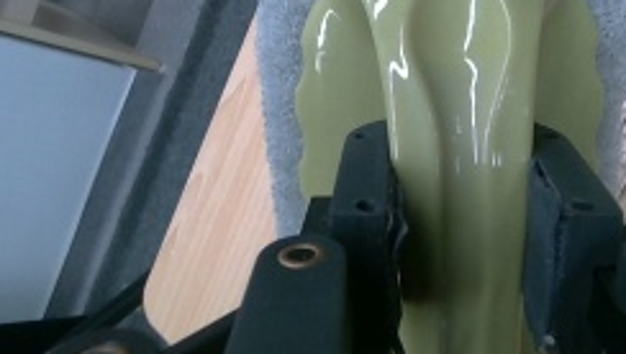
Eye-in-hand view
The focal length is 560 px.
What is the direct line distance between the dish scrubber @ 455,60 and the spot at pixel 409,147?
1.6 cm
What is the direct line distance between the spot at pixel 334,209 and the spot at pixel 591,88?
6.0 cm
What is the direct line distance between the spot at pixel 70,150 and the spot at pixel 419,103?
146.6 cm
What is the direct line distance between the spot at pixel 588,180 and the spot at pixel 96,152?
151.4 cm
